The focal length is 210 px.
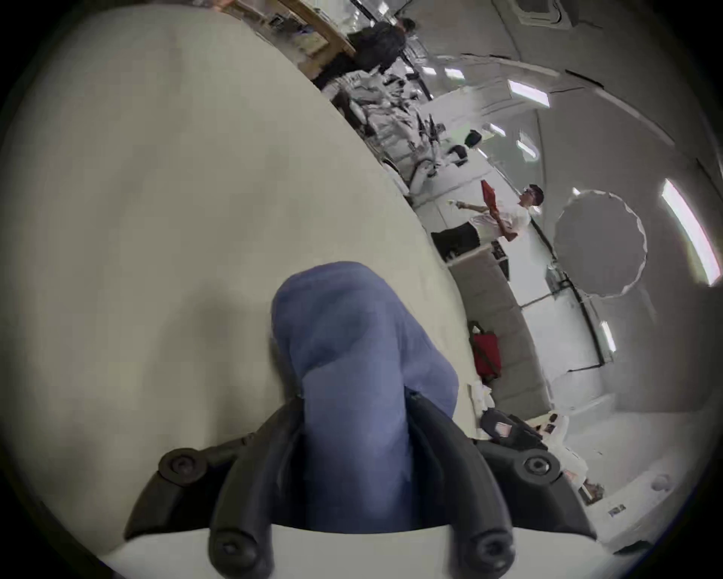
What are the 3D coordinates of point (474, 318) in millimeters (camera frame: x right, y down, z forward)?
(687, 173, 1185)

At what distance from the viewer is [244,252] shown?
0.136m

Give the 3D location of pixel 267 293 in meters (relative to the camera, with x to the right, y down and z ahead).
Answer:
(-0.067, 0.002, 0.142)

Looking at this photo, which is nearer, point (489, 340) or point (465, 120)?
point (489, 340)

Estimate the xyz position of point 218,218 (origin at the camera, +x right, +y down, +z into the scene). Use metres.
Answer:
(-0.101, -0.051, 0.124)

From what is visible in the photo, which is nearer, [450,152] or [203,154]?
[203,154]

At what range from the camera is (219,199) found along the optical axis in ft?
0.419

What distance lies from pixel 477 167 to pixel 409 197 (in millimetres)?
1715

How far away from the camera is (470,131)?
189.5cm

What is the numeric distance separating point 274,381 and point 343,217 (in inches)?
9.64

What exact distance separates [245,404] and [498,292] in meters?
1.406

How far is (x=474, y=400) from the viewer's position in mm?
652

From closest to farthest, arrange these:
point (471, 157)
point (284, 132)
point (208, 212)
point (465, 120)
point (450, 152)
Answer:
point (208, 212)
point (284, 132)
point (450, 152)
point (471, 157)
point (465, 120)

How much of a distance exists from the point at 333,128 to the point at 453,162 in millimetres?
2232

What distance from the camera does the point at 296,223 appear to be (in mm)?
200

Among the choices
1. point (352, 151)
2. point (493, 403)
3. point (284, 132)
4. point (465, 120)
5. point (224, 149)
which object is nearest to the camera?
point (224, 149)

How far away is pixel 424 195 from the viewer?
3.389m

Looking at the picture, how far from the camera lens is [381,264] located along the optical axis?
35.5 cm

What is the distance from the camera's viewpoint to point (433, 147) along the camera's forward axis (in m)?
1.925

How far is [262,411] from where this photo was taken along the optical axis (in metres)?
0.104

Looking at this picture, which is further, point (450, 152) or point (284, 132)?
point (450, 152)

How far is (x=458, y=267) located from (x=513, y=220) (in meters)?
1.042

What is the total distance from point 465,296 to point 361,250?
1.205 meters
